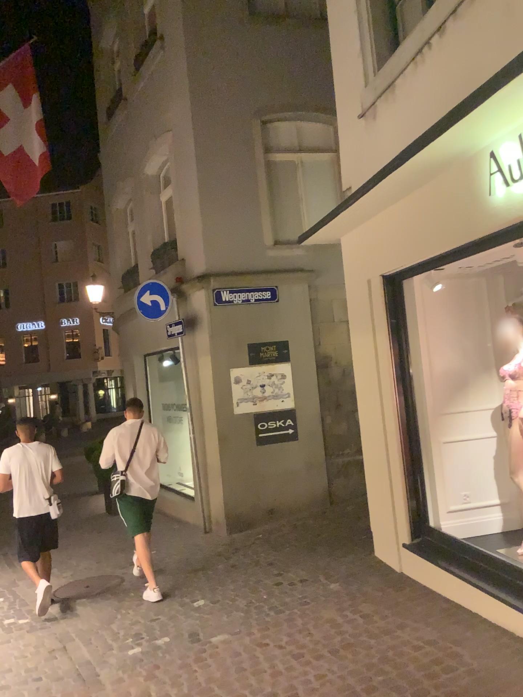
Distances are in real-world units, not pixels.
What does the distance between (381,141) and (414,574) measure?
3.46 m

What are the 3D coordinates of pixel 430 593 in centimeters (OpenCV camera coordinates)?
(126, 187, 429)

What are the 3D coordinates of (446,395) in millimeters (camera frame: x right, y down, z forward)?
(1561, 452, 4855)

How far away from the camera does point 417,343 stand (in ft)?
16.1

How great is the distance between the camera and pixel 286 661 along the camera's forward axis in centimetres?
361

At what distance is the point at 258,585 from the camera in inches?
196

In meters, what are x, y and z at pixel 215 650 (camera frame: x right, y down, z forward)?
(-0.30, 2.08, 3.89)

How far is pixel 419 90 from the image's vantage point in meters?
4.06

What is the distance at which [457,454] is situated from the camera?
483 centimetres

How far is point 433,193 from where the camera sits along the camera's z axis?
3893mm

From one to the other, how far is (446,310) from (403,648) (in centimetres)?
258

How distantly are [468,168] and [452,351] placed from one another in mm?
1791

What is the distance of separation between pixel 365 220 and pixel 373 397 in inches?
59.0

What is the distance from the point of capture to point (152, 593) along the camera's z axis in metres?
4.99

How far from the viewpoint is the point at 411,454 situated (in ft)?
16.1

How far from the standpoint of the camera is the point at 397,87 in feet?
14.4

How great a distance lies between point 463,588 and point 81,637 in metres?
2.82
